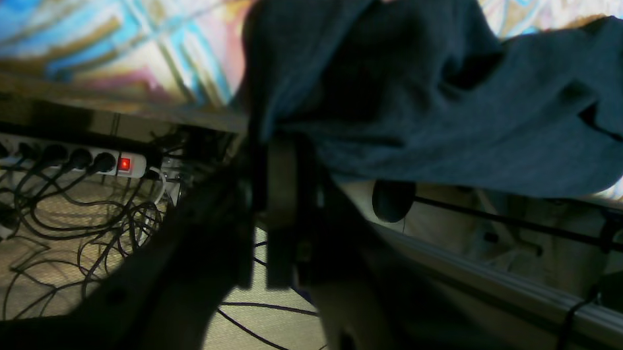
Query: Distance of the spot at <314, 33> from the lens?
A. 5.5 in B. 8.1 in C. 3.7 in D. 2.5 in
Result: C
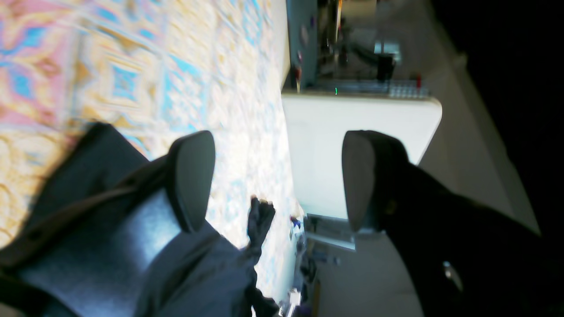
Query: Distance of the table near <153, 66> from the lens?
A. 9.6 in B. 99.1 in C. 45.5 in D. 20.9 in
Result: A
